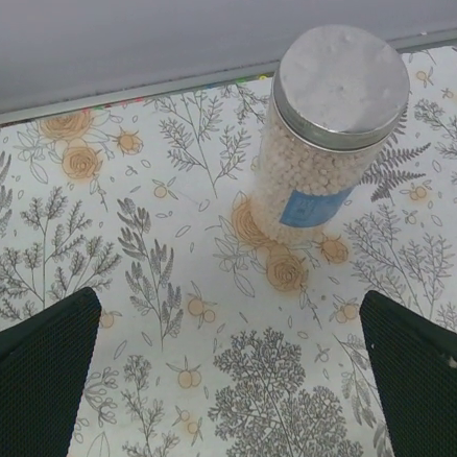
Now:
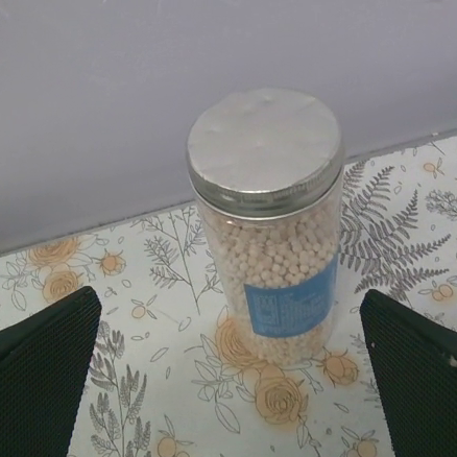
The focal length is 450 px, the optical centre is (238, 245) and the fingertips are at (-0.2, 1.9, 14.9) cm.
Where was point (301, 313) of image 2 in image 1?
[326, 212]
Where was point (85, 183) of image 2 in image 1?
[91, 52]
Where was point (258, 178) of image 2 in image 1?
[343, 121]
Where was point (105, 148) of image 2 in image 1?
[119, 19]
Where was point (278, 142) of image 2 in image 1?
[357, 87]
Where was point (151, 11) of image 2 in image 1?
out of view
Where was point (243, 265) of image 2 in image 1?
[297, 176]
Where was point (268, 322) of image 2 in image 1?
[297, 217]
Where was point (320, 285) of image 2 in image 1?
[347, 193]
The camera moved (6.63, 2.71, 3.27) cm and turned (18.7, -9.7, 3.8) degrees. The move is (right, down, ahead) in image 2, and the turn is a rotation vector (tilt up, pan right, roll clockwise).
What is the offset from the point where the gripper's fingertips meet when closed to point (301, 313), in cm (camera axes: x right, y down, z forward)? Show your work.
Match in image 1: (326, 212)
Lens distortion: small
Corrected for the turn = (326, 212) rotated by (-18.7, 9.7, -3.8) degrees = (416, 355)
Disparity in x = 416 - 301 = 115 px
Pixels from centre = 416 - 238 = 178 px
Depth = (focal length × move right - pixels from centre × move ahead) / disparity = (450 × 6.63 - 178 × 3.27) / 115 = (2983.5 - 582.06) / 115 = 2401.44 / 115 = 20.9 cm
Right of the camera = (x - centre x) × depth / focal length = (301 - 238) × 20.9 / 450 = 2.9 cm
Down from the camera = (y - centre y) × depth / focal length = (313 - 245) × 20.9 / 450 = 3.2 cm
From the fingertips = (right, down, depth) - fingertips = (2.9, 3.2, 20.9) - (-0.2, 1.9, 14.9) = (3.1, 1.3, 6.0) cm
Between the fingers? no
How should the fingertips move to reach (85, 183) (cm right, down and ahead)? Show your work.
Match in image 1: (91, 52)
Lens distortion: small
Corrected for the turn = (91, 52) rotated by (-18.7, 9.7, -3.8) degrees = (173, 220)
Disparity in x = 173 - 85 = 88 px
Pixels from centre = 173 - 238 = -65 px
Depth = (focal length × move right - pixels from centre × move ahead) / disparity = (450 × 6.63 - (-65) × 3.27) / 88 = (2983.5 - (-212.55)) / 88 = 3196.05 / 88 = 36.3 cm
Right of the camera = (x - centre x) × depth / focal length = (85 - 238) × 36.3 / 450 = -12.3 cm
Down from the camera = (y - centre y) × depth / focal length = (183 - 245) × 36.3 / 450 = -5.0 cm
From the fingertips = (right, down, depth) - fingertips = (-12.3, -5.0, 36.3) - (-0.2, 1.9, 14.9) = (-12.1, -6.9, 21.4) cm
Between the fingers? no
